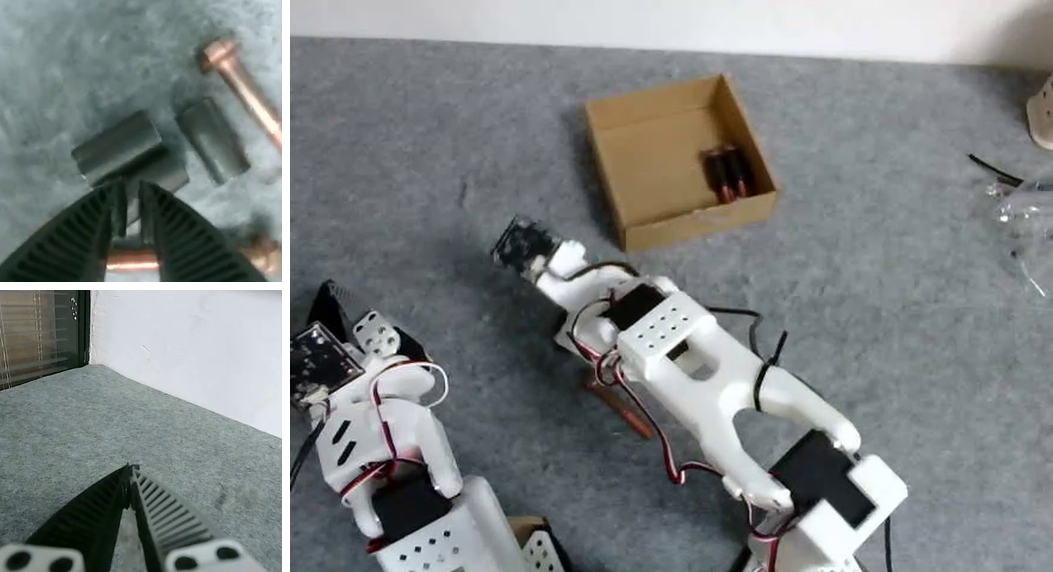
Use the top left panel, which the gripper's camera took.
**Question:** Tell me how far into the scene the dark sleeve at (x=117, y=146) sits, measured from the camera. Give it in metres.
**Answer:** Measured from the camera, the dark sleeve at (x=117, y=146) is 0.147 metres away.

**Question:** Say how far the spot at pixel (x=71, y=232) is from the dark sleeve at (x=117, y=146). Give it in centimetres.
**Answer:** The segment joining the spot at pixel (x=71, y=232) and the dark sleeve at (x=117, y=146) has a length of 5.0 centimetres.

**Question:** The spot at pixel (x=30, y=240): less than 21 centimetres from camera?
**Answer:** Yes.

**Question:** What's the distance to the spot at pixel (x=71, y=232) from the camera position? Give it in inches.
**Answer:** In this image, the depth of the spot at pixel (x=71, y=232) is roughly 4.1 inches.

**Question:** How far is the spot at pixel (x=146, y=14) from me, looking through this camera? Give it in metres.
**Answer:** The spot at pixel (x=146, y=14) has a depth from the camera of 0.160 metres.

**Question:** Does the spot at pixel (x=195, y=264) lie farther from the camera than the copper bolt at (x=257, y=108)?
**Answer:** No.

